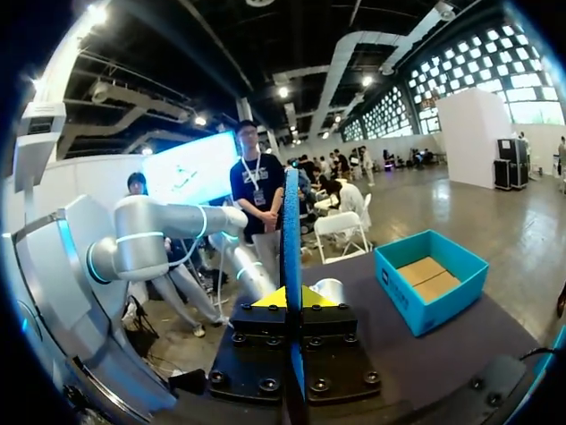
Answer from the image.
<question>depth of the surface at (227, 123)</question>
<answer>Approx. 238.3 inches.</answer>
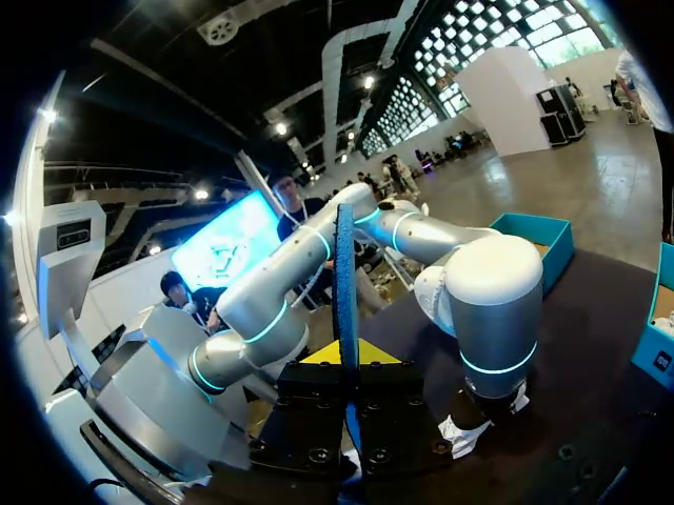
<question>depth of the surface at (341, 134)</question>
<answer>Approx. 265.6 inches.</answer>
